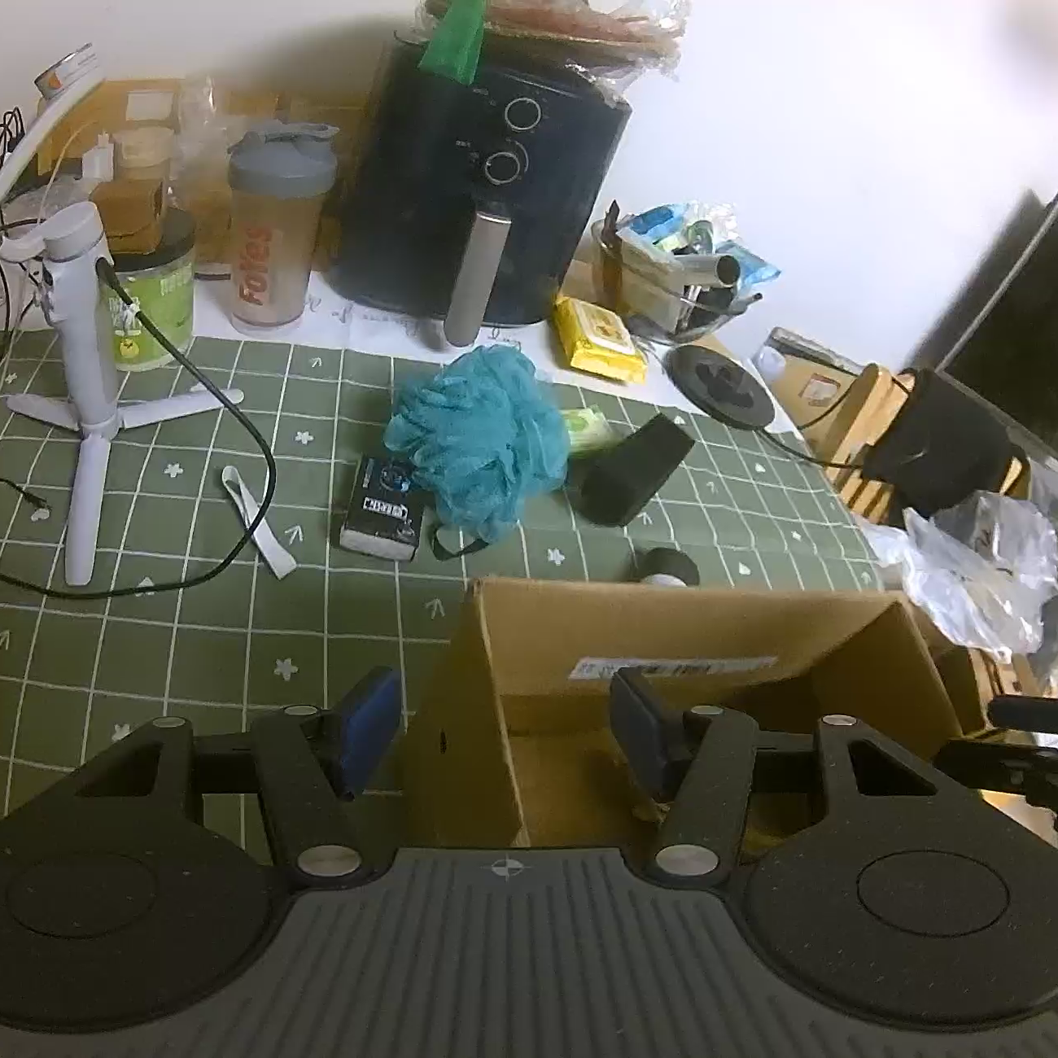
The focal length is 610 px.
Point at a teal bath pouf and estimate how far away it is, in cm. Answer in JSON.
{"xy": [479, 444], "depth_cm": 39.3}
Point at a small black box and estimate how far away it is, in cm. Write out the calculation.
Pixel: (386, 509)
Edge pixels: (352, 499), (421, 521)
Size in the image = √((421 - 352)² + (521 - 499)²) = 72 px
True size ≈ 4.9 cm
Distance = focal length × true size / size in the image = 610 × 4.9 / 72 = 41.5 cm
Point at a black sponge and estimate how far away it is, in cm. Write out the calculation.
Pixel: (634, 481)
Edge pixels: (609, 449), (654, 494)
Size in the image = √((654 - 609)² + (494 - 449)²) = 64 px
True size ≈ 4.8 cm
Distance = focal length × true size / size in the image = 610 × 4.8 / 64 = 45.8 cm
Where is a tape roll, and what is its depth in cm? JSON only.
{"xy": [666, 566], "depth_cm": 45.9}
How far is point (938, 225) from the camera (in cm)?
84.1
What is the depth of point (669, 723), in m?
0.11
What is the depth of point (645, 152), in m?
0.78
